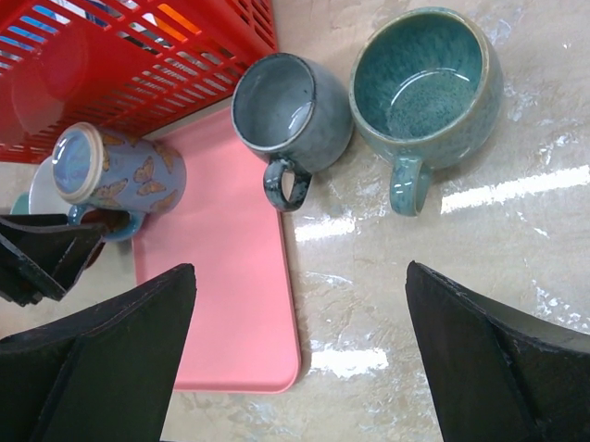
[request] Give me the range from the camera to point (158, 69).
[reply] about 33.2 cm
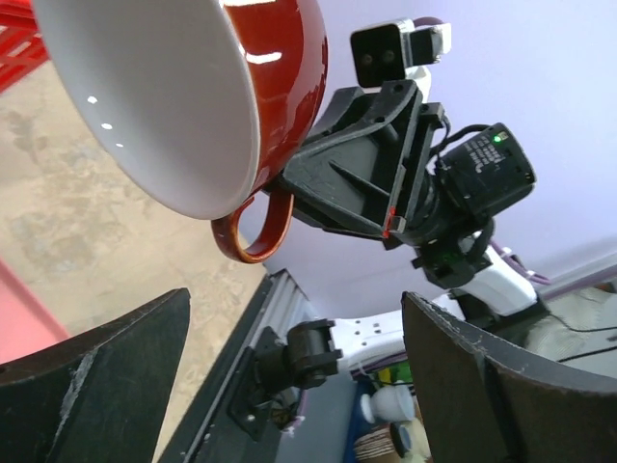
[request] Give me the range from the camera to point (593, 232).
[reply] about 71.0 cm
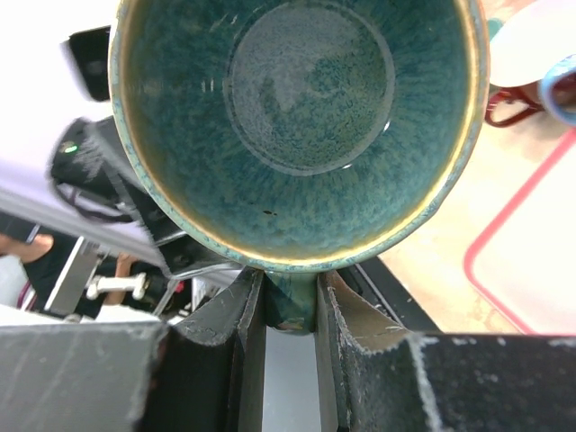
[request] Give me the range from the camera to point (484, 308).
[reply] about 37.6 cm
